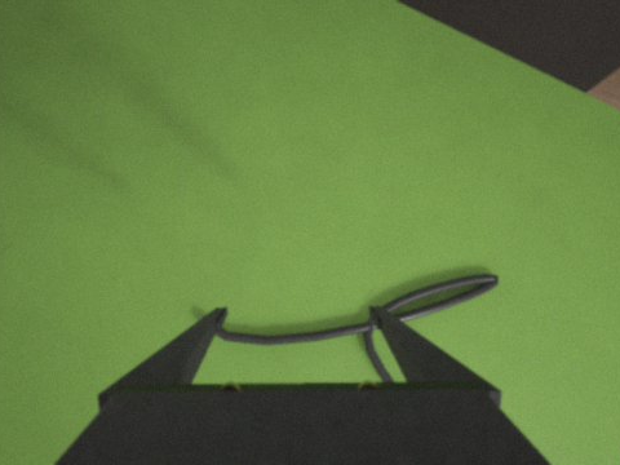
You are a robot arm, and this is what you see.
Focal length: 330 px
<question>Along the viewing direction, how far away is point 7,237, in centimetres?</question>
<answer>21.4 cm</answer>
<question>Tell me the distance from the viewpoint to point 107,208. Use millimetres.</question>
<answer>227 mm</answer>
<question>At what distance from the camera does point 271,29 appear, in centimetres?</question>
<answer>28.5 cm</answer>
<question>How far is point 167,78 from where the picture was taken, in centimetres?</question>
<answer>26.0 cm</answer>
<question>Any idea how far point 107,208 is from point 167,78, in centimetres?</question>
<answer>11.5 cm</answer>
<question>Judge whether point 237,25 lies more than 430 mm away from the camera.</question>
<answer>no</answer>
